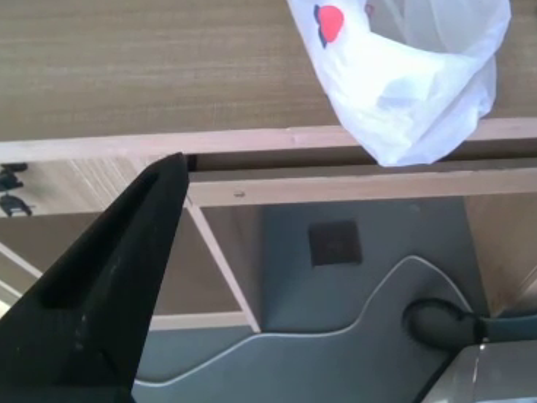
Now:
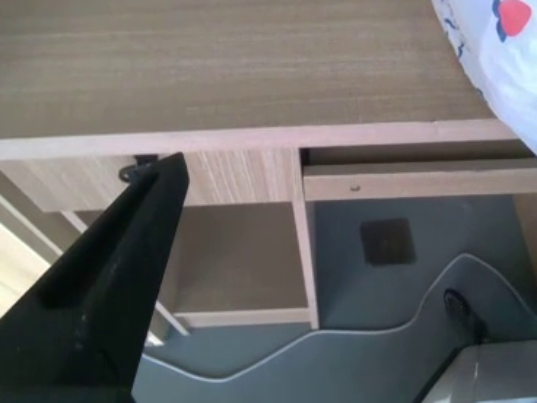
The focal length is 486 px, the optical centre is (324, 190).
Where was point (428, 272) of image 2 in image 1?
[373, 274]
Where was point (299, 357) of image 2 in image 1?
[240, 360]
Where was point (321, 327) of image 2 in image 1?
[263, 330]
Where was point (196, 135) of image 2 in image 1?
[52, 143]
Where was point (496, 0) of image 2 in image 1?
[317, 6]
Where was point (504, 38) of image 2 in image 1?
[325, 45]
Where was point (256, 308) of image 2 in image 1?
[193, 312]
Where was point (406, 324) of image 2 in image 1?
[348, 327]
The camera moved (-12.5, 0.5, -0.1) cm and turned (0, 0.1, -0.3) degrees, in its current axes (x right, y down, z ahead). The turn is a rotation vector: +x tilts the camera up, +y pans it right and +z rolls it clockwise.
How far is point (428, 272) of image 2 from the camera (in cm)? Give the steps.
In image 1: (373, 274)
Lens distortion: small
Without the rotation = (373, 274) rotated by (0, -0.1, 0.3) degrees = (372, 274)
Parallax in x = 372 - 428 = -56 px
Pixels from centre = 372 - 324 = 48 px
Depth = (focal length × move right - pixels from centre × move ahead) / parallax = (486 × (-12.5) - 48 × (-0.1)) / (-56) = (-6075 - (-4.8)) / (-56) = -6070.2 / (-56) = 108.4 cm
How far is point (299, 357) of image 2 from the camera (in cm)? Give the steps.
In image 1: (240, 360)
Lens distortion: small
Without the rotation = (240, 360) rotated by (0, -0.1, 0.3) degrees = (238, 360)
Parallax in x = 238 - 299 = -61 px
Pixels from centre = 238 - 324 = -86 px
Depth = (focal length × move right - pixels from centre × move ahead) / parallax = (486 × (-12.5) - (-86) × (-0.1)) / (-61) = (-6075 - 8.6) / (-61) = -6083.6 / (-61) = 99.7 cm
